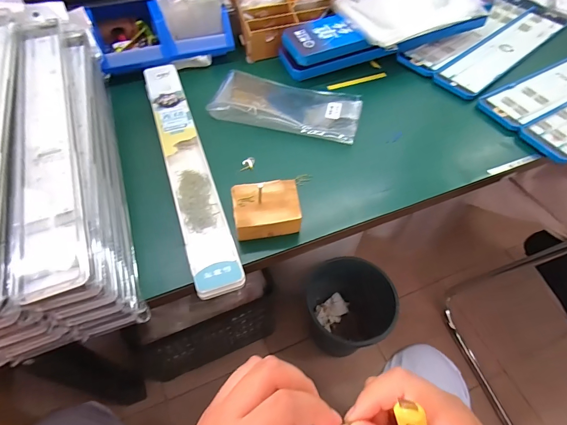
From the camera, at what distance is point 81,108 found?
0.433 m

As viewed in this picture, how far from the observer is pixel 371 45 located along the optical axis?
0.613 metres

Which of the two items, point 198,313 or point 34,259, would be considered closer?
point 34,259

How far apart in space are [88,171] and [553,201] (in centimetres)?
89.3

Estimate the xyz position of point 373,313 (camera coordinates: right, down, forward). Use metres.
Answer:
(0.272, 0.306, 1.042)

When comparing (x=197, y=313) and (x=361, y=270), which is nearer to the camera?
(x=197, y=313)

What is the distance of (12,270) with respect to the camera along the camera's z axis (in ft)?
0.951

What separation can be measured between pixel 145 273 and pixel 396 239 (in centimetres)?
93.1

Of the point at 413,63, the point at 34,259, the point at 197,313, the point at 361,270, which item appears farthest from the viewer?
the point at 361,270

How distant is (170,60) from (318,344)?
833mm

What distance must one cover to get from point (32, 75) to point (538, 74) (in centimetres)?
84.5

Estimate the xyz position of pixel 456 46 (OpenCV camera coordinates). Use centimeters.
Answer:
(35.5, -34.0, 70.6)

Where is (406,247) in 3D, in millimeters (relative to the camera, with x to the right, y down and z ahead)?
(430, 124, 1202)

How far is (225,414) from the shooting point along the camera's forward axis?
0.190 metres

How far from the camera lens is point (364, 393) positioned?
0.205m

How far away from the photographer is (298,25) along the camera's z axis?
2.085ft

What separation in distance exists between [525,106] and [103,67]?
742 millimetres

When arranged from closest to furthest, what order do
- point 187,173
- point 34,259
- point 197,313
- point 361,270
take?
point 34,259
point 187,173
point 197,313
point 361,270

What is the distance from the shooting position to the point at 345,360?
1012 mm

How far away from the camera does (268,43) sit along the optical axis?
2.184 feet

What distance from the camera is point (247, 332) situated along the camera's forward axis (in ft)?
3.315

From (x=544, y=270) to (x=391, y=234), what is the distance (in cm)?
50.1

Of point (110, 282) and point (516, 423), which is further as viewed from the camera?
point (516, 423)
